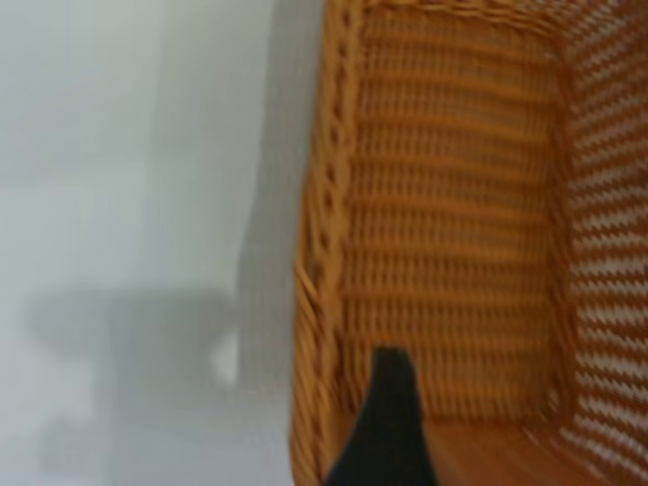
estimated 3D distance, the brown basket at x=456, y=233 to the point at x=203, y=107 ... 14.9 centimetres
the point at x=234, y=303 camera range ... 30.8 centimetres
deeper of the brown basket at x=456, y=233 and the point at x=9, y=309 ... The brown basket at x=456, y=233
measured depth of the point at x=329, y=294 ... 23.2 centimetres
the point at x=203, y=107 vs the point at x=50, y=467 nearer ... The point at x=50, y=467
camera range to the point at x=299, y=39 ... 34.2 centimetres
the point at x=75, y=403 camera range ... 28.2 centimetres
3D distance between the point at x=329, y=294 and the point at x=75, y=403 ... 13.6 centimetres
